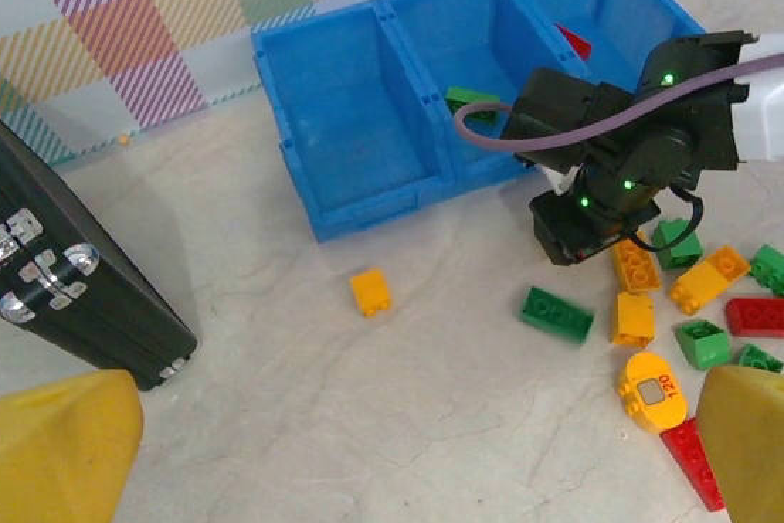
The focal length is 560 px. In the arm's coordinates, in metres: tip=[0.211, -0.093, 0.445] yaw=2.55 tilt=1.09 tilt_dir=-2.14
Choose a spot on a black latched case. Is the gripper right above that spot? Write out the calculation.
Black latched case: pixel (54, 274)
Where the gripper would land: below the image
Offset right in the image ≈ -0.241 m
Offset up in the image ≈ 0.138 m
Image right, in the arm's axes = (cos(yaw), sin(yaw)) = (cos(2.55), sin(2.55)) = (-0.830, 0.558)
Image up, in the arm's axes = (-sin(yaw), cos(yaw)) = (-0.558, -0.830)
Move = offset right × image right + offset up × image up = -0.241 × (-0.830, 0.558) + 0.138 × (-0.558, -0.830) = (0.123, -0.249) m
Target = tip + move = (0.211, -0.093) + (0.123, -0.249) = (0.334, -0.342) m
Distance to move = √(0.123² + (-0.249)²) = 0.278 m
Lined up (within 0.02 m)? 0.278 ≥ 0.02, so no
